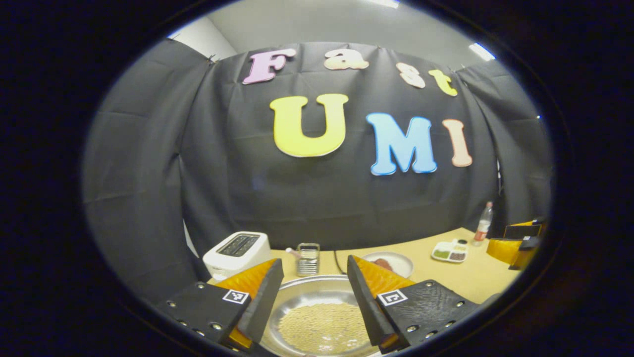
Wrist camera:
Quick one: depth of the point at (345, 114)? -> Around 0.638 m
Quick one: depth of the point at (204, 132)? -> Around 0.609 m
Quick one: depth of the point at (238, 205)? -> Around 0.638 m
Quick one: depth of the point at (214, 160)? -> Around 0.622 m
